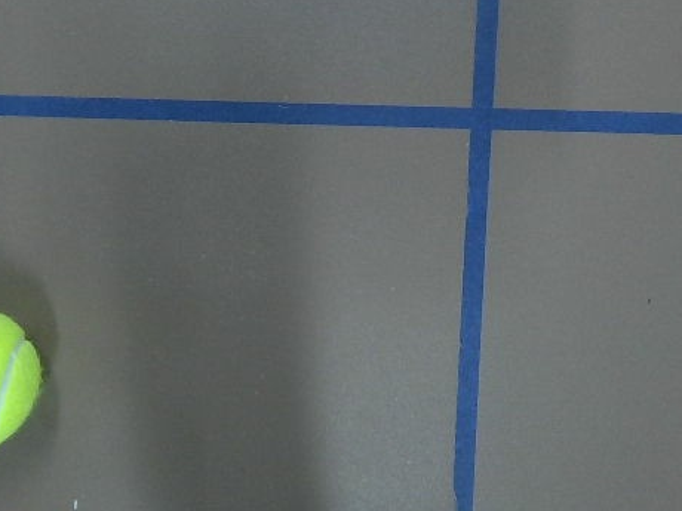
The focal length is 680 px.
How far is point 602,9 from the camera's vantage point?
1.025ft

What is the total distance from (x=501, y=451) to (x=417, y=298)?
0.281ft

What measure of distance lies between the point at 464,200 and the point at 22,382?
0.711 feet

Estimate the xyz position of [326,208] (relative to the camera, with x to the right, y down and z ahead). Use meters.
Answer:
(-0.007, -0.023, 0.328)

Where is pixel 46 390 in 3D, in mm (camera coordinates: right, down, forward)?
(-147, 67, 344)

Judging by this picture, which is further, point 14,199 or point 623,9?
point 14,199

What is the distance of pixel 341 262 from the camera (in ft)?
1.086

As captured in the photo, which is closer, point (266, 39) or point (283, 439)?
point (266, 39)

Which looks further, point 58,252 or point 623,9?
point 58,252

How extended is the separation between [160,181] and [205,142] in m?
0.029

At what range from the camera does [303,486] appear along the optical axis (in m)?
0.344

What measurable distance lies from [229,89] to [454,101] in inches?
4.23

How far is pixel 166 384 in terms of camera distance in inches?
13.43

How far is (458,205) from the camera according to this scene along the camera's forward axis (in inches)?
12.82

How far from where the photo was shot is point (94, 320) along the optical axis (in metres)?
0.339

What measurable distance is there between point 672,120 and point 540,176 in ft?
0.216

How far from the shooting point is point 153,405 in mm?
343

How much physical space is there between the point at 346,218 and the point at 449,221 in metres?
0.050

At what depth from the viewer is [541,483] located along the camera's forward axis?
1.112 ft

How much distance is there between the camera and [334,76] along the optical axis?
0.321 metres

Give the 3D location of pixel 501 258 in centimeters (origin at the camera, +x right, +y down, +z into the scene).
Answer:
(7.7, 0.1, 32.8)
